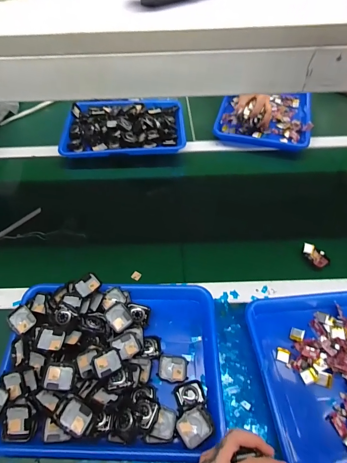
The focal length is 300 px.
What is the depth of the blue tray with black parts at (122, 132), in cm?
83.9
